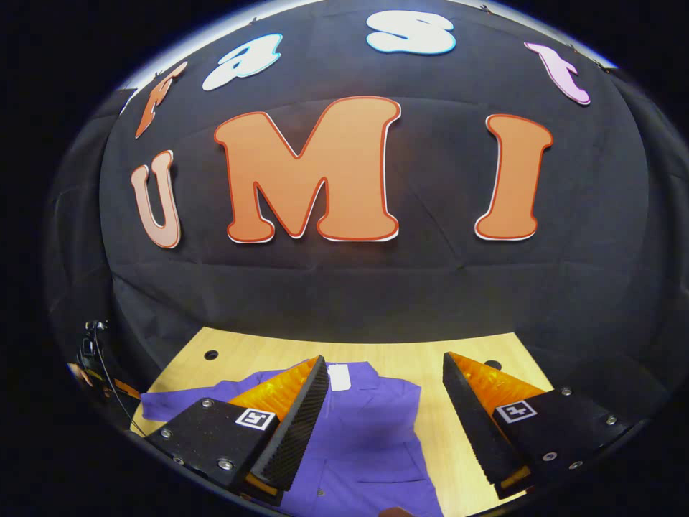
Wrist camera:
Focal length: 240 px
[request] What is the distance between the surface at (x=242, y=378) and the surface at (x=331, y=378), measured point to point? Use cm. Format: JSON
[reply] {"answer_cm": 25.4}
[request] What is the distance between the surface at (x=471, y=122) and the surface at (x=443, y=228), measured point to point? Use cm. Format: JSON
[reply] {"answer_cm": 23.9}
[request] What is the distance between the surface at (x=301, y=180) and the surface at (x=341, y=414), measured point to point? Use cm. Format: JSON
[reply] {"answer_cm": 53.7}
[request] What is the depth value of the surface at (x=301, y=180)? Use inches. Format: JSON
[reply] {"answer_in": 15.0}
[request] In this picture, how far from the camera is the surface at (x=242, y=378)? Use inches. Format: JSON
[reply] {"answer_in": 19.9}
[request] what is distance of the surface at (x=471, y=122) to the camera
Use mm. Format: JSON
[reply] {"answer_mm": 289}
